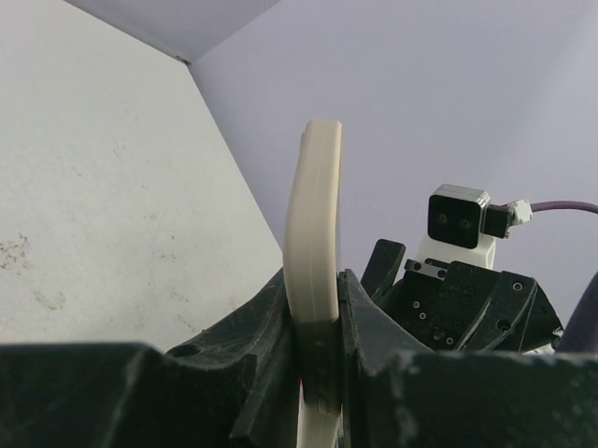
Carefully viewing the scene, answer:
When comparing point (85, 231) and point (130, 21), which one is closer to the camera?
point (85, 231)

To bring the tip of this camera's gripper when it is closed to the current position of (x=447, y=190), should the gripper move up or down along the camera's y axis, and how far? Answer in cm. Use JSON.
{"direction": "up", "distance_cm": 4.5}

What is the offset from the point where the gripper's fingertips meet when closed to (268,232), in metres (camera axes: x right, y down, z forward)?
(-0.066, -0.001, 0.668)

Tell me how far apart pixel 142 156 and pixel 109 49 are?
7.54 inches

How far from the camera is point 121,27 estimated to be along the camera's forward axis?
0.717 meters

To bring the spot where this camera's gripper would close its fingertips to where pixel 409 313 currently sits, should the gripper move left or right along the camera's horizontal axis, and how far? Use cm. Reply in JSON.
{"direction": "right", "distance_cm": 7.4}

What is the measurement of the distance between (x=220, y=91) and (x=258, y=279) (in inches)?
17.92

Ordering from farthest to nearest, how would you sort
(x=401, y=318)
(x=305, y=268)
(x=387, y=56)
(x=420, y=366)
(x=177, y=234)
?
(x=387, y=56)
(x=177, y=234)
(x=401, y=318)
(x=305, y=268)
(x=420, y=366)

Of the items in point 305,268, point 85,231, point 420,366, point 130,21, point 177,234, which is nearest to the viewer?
point 420,366

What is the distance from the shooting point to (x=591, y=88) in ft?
2.285

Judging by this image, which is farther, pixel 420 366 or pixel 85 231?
pixel 85 231

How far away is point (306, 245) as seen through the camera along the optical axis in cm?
9.4

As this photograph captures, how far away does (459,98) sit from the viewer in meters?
0.761

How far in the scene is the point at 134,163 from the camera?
0.537 metres

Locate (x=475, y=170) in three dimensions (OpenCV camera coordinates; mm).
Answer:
(343, -105, 761)

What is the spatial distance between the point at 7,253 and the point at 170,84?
19.63 inches

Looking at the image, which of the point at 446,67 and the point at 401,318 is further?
the point at 446,67

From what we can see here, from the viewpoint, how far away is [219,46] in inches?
35.35

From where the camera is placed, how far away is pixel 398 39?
2.581 ft

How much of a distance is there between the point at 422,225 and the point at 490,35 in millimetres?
384

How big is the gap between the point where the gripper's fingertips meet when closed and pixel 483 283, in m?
0.176

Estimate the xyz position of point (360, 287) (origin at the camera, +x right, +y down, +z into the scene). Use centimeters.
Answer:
(1.8, 1.9, 11.8)

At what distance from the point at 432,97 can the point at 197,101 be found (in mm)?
463

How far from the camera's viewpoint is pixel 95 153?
0.483 meters

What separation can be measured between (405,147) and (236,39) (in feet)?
1.414

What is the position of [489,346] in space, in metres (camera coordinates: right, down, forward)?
(0.111, 0.072, 0.226)

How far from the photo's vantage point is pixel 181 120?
0.719m
